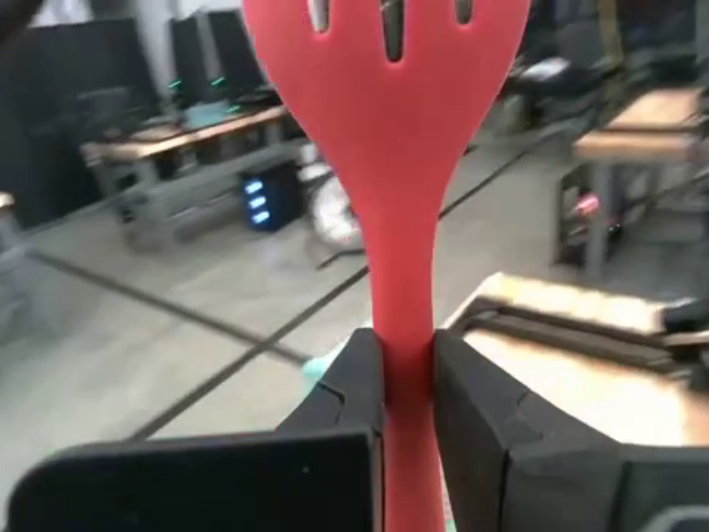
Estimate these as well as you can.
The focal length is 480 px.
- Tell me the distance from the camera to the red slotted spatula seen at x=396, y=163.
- 3.5 in
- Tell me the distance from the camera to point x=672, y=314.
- 18.2 in
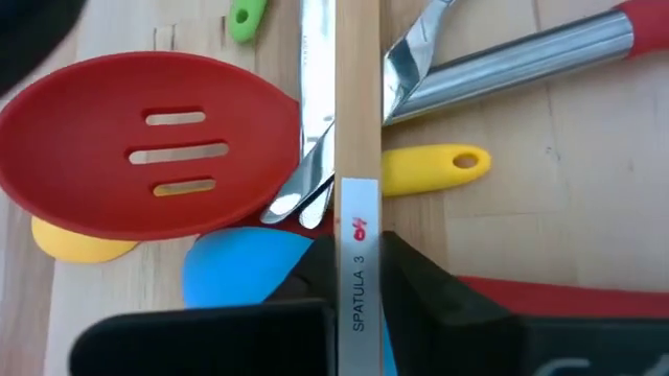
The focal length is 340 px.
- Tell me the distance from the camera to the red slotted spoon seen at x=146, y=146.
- 4.9 in
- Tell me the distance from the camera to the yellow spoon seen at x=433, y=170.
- 4.8 in
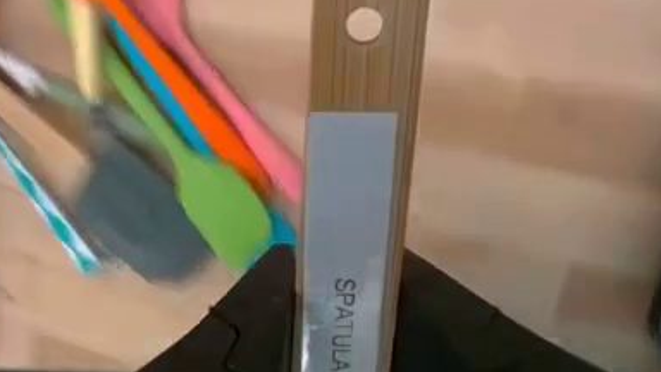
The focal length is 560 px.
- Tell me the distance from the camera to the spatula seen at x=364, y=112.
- 3.0 in
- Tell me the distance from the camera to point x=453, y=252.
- 12.0 in
